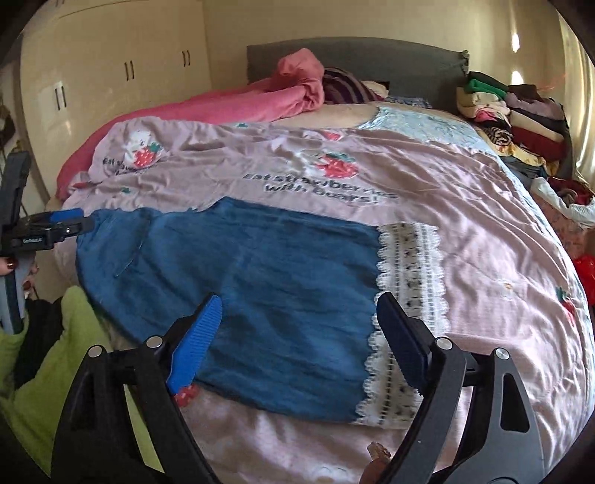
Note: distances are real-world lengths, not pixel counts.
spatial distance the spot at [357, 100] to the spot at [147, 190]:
1405 mm
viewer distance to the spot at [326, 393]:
136 mm
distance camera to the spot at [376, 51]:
1395 mm
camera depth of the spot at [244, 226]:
280 mm
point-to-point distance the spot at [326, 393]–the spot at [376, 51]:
2226 mm
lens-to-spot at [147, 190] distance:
438 mm
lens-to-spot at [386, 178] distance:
391 mm
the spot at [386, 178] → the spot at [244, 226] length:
272 mm
